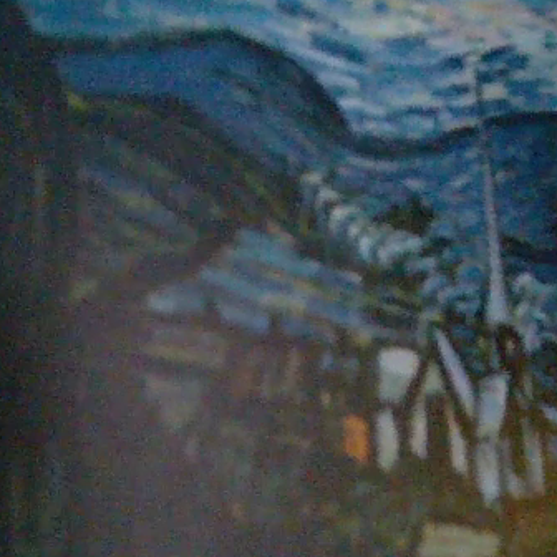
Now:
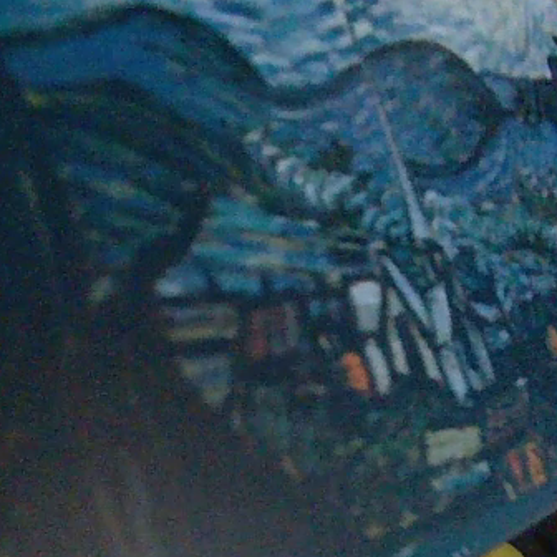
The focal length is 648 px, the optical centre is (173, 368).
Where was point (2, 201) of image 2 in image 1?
moved
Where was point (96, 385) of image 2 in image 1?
moved
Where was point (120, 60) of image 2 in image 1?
moved
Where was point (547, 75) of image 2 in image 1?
out of view
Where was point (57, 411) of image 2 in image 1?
moved
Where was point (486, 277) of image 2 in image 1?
moved
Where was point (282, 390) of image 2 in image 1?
moved
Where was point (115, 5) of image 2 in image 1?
moved
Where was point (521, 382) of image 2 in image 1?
moved
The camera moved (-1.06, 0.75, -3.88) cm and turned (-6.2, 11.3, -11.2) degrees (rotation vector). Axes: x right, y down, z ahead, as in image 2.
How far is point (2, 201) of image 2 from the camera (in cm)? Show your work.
Same point in image 1: it moved, so can't triangulate
Depth ≈ 4.8 cm
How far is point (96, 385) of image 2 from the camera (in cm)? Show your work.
Same point in image 1: it moved, so can't triangulate
Depth ≈ 4.9 cm
